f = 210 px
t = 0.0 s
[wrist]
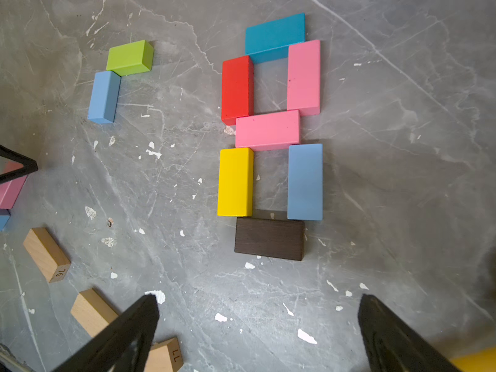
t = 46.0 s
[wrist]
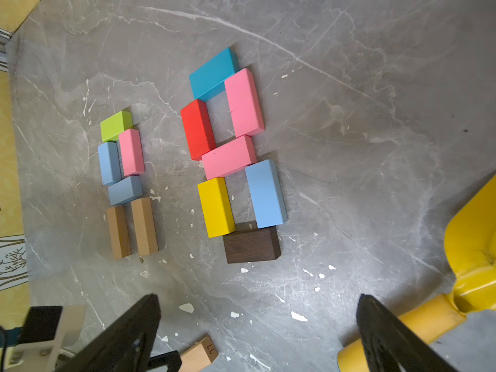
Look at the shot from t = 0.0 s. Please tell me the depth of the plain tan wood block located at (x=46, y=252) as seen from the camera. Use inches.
The plain tan wood block located at (x=46, y=252) sits about 10.4 in away.

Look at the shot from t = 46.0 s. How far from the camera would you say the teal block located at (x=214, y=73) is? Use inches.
9.1 in.

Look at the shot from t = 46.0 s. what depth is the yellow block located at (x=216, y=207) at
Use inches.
Close to 9.3 in.

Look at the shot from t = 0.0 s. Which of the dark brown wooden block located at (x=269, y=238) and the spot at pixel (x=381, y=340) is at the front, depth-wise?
That would be the spot at pixel (x=381, y=340).

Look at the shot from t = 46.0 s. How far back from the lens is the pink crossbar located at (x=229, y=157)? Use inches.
Roughly 8.9 in from the viewpoint.

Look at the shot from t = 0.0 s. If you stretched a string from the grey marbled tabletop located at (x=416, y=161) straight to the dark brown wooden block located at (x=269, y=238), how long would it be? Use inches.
About 5.1 in, straight-line.

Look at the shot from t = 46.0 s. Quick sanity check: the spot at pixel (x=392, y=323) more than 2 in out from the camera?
Yes

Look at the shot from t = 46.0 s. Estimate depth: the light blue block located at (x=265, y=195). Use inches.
The light blue block located at (x=265, y=195) sits about 8.1 in away.

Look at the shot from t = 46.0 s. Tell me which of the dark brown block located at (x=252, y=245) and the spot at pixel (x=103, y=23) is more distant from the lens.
Probably the spot at pixel (x=103, y=23).

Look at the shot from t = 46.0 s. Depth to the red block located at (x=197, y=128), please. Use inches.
It's about 9.6 in away.

